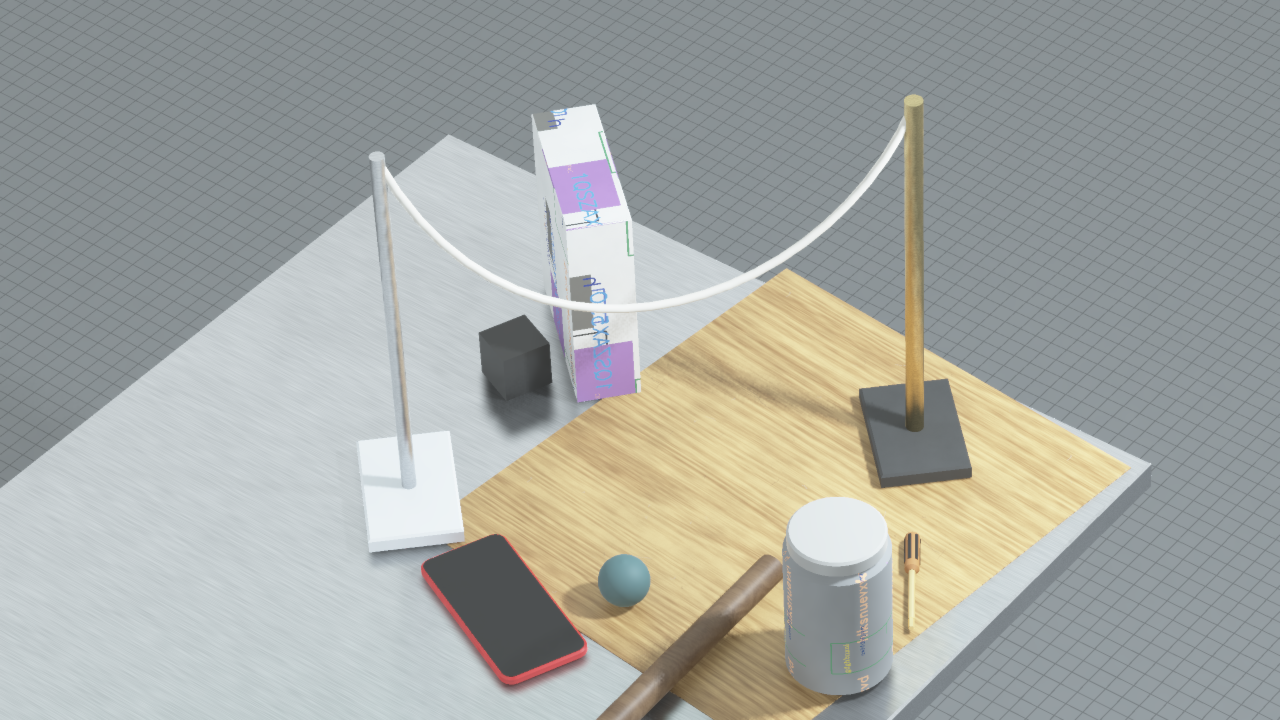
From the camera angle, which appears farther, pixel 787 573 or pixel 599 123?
pixel 599 123

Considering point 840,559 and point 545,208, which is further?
point 545,208

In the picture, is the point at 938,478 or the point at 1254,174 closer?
the point at 938,478

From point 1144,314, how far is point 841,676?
1.471m

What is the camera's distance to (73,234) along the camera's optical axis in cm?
527.4

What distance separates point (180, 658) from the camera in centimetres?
379.3

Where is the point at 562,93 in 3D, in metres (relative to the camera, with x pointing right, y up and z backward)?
(-0.089, 0.307, -5.432)

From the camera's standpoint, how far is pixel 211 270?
17.115 feet

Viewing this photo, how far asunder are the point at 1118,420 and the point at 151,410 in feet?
4.332

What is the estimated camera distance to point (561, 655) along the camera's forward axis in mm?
3765

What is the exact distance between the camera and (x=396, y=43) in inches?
217.21

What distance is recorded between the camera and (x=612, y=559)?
380.0cm

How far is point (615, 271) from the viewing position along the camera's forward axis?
12.861ft

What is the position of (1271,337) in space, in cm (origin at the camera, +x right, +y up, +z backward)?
(67.8, 2.4, -505.8)

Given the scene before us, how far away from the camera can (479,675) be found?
3.764 meters

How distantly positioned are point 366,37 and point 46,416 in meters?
0.726

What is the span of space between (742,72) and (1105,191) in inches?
18.39
